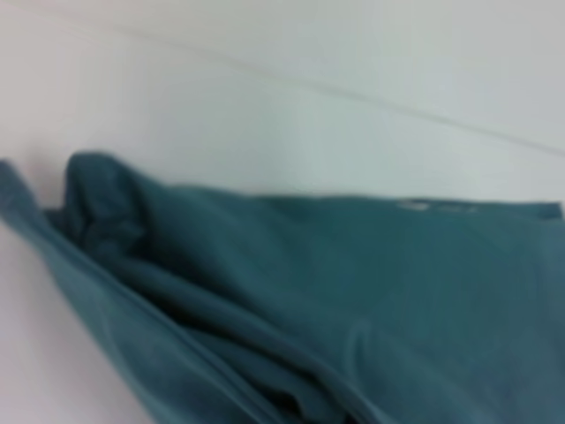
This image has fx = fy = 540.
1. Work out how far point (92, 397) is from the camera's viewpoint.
230 mm
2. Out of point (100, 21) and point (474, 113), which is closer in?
point (100, 21)
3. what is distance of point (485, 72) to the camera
591 mm
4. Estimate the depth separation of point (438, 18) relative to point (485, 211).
104 mm
